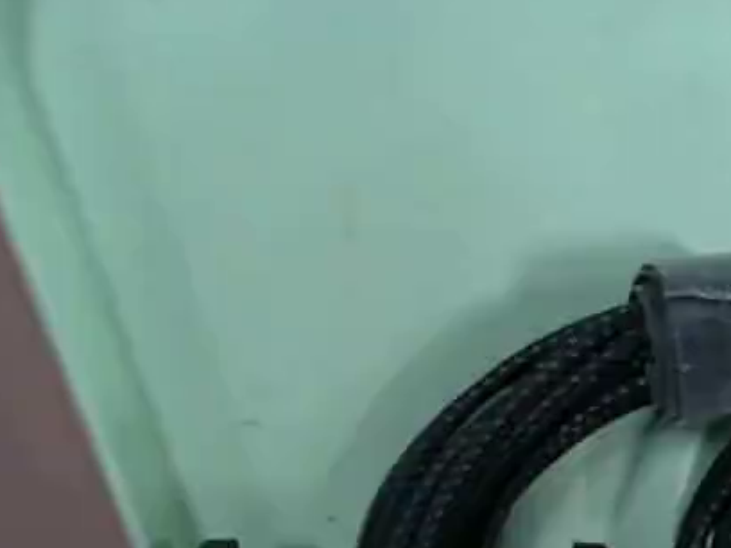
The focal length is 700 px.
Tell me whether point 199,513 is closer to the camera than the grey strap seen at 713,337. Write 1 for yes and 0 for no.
0
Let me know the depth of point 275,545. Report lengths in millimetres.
166 millimeters.
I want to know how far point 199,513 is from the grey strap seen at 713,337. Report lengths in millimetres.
121 millimeters.
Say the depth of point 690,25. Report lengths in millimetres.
136 millimeters.
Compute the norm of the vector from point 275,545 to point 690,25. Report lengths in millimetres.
147 millimeters.
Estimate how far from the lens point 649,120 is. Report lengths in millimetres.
140 millimeters.
